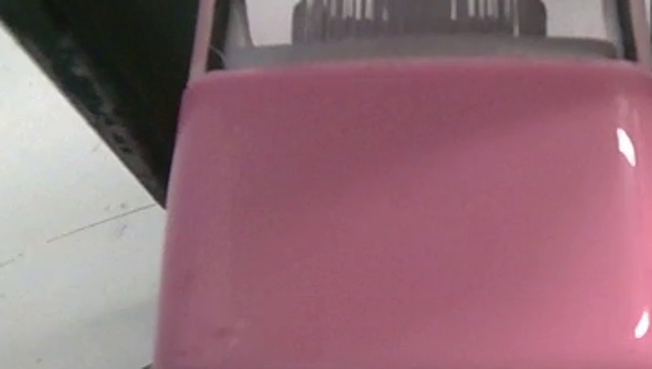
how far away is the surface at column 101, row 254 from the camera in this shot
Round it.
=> 11 in
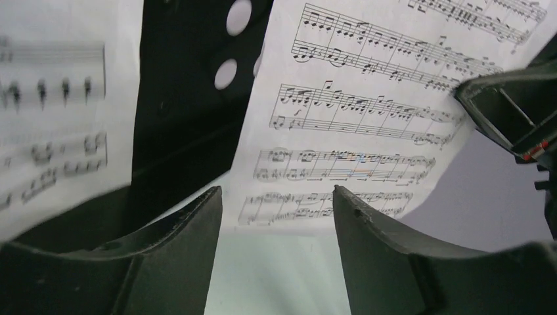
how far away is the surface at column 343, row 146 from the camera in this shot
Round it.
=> 8 in
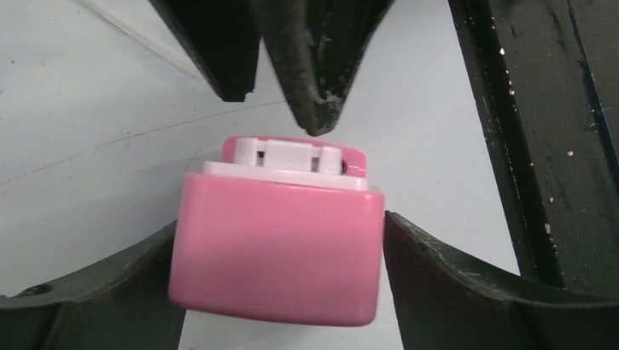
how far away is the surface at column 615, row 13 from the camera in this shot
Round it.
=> 11 in
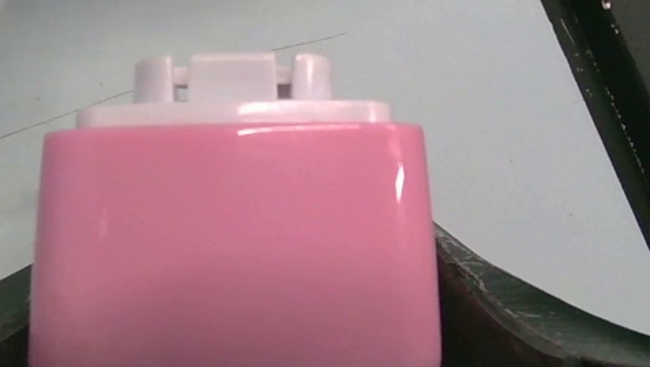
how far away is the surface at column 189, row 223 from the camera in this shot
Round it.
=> 3 in
